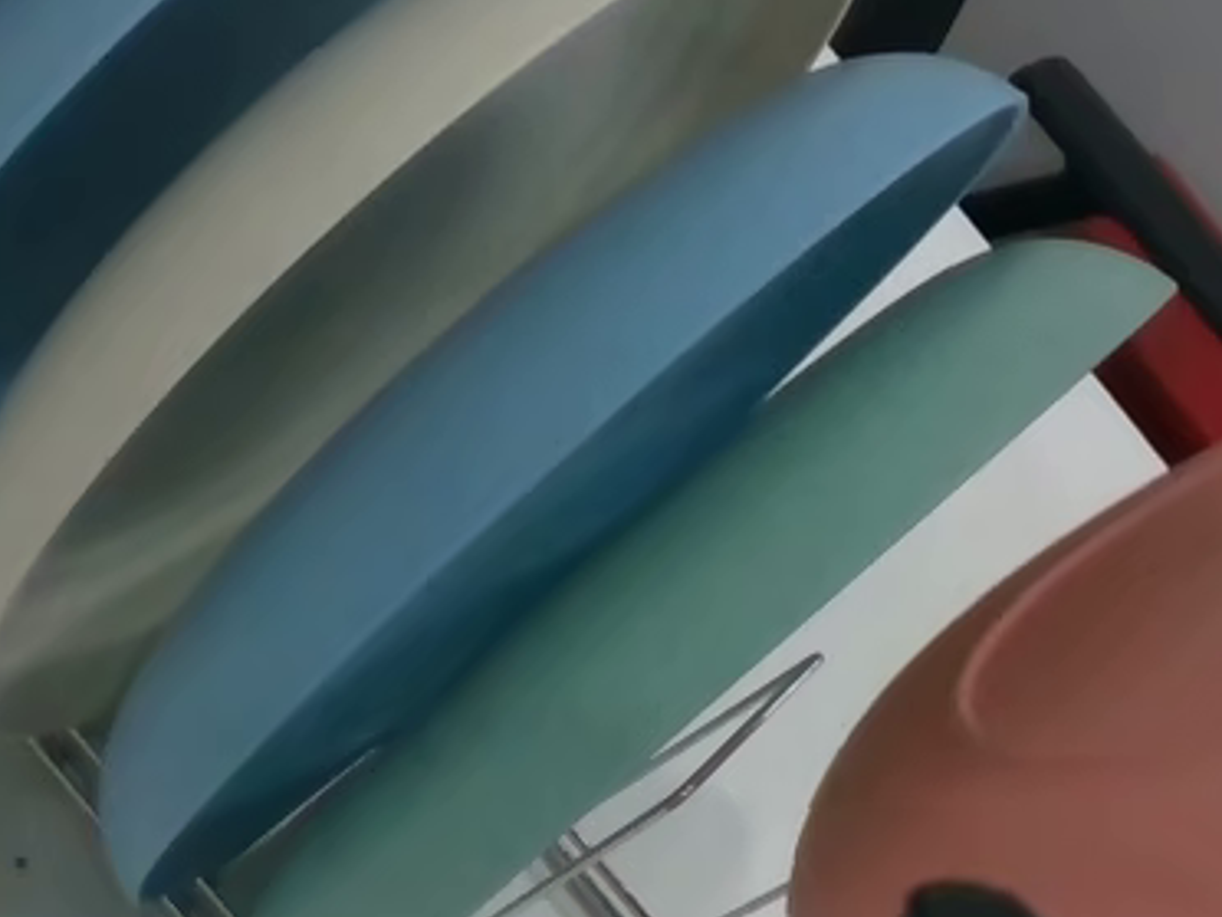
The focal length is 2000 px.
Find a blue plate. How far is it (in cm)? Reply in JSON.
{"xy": [632, 350], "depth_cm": 26.6}
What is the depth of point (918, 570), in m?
0.634
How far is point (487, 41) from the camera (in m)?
0.266
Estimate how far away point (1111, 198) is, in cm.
143.4
